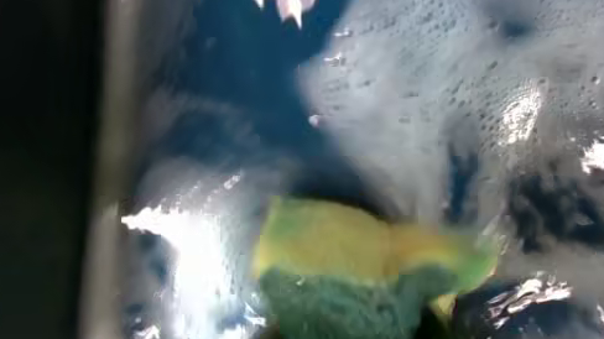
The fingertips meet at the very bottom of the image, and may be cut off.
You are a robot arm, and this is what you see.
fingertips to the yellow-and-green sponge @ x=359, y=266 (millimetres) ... 23
